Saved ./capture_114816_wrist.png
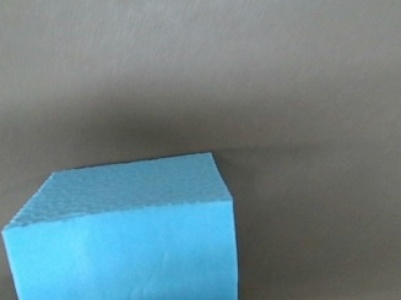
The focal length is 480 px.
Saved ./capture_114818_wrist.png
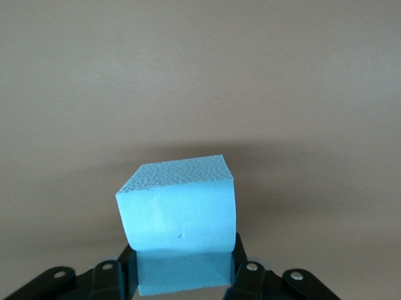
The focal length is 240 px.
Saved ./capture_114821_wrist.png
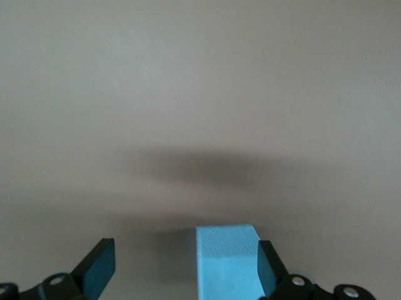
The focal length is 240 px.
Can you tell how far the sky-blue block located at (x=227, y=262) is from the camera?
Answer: 19.0 cm
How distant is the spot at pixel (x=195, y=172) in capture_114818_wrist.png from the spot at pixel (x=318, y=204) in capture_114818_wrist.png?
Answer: 20.5 cm
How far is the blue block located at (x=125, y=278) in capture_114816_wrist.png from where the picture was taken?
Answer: 12.4 cm
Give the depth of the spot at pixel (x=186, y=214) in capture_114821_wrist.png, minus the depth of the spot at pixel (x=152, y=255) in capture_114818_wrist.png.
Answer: 12.5 cm
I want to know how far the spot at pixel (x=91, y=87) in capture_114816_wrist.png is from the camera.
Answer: 17.9 cm
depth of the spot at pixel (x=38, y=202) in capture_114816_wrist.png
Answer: 13.9 cm
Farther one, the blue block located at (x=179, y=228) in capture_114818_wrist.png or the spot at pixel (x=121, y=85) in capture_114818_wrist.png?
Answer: the spot at pixel (x=121, y=85) in capture_114818_wrist.png
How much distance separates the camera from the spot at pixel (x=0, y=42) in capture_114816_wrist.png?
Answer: 17.4 cm
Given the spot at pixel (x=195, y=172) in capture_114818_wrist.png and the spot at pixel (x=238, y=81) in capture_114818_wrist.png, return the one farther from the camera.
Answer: the spot at pixel (x=238, y=81) in capture_114818_wrist.png
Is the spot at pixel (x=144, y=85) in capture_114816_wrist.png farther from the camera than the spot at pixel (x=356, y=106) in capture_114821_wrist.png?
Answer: no
